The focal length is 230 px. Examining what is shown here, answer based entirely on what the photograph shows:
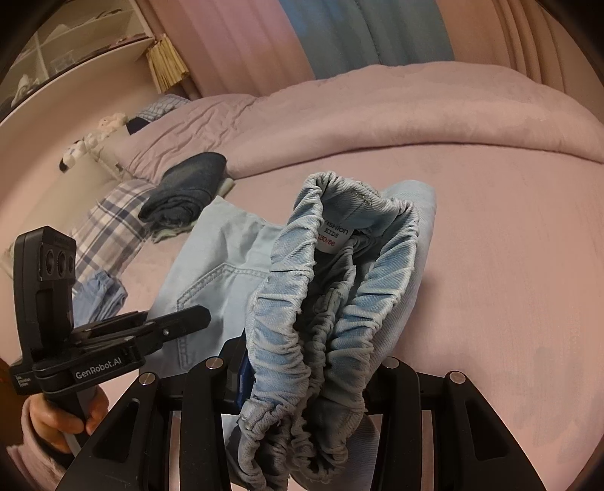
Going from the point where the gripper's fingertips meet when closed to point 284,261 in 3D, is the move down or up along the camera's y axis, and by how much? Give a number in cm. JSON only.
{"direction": "up", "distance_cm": 3.4}

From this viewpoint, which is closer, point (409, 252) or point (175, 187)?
point (409, 252)

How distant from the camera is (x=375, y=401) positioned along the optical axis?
0.064m

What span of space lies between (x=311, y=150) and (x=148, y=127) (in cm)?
83.1

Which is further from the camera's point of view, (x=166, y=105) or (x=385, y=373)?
(x=166, y=105)

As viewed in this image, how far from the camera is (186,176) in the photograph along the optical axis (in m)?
0.511

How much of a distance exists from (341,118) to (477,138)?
293mm

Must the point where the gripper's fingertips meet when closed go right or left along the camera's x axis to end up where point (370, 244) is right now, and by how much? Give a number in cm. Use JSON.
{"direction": "right", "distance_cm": 2.8}

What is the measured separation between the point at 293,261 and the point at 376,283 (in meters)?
0.030

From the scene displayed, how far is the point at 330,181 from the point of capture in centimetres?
7.7

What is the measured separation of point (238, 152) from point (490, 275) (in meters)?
0.620

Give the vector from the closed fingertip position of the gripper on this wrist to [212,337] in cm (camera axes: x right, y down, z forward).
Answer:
(-7.1, 3.0, 4.1)

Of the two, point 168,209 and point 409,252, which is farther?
point 168,209

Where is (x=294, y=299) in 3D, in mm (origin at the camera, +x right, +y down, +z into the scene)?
(-1, 13, 65)

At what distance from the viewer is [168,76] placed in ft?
3.336

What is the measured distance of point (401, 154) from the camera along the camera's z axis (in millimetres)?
377

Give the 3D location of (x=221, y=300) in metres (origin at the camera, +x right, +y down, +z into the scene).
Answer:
(-0.065, 0.038, 0.186)

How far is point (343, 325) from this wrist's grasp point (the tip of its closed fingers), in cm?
5.8

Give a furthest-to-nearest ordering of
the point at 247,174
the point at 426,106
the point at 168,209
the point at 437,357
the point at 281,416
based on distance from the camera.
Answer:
1. the point at 247,174
2. the point at 168,209
3. the point at 426,106
4. the point at 437,357
5. the point at 281,416

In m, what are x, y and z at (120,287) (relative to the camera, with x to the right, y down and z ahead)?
(-0.442, 0.081, 0.449)

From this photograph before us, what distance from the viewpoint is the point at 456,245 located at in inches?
8.40

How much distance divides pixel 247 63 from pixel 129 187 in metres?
0.987

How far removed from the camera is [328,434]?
61 mm

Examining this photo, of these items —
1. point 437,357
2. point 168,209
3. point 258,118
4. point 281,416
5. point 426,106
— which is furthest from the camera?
point 258,118

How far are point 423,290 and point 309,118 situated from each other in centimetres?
47.7

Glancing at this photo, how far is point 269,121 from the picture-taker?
2.288 feet

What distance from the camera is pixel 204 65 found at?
3.374ft
